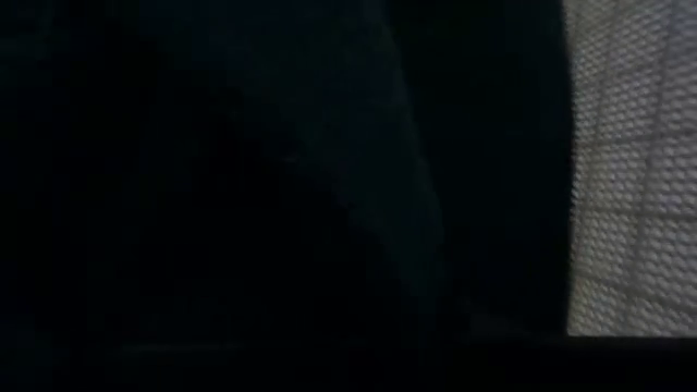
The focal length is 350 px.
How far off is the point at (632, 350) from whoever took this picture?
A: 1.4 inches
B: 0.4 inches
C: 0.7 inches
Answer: A: 1.4 inches
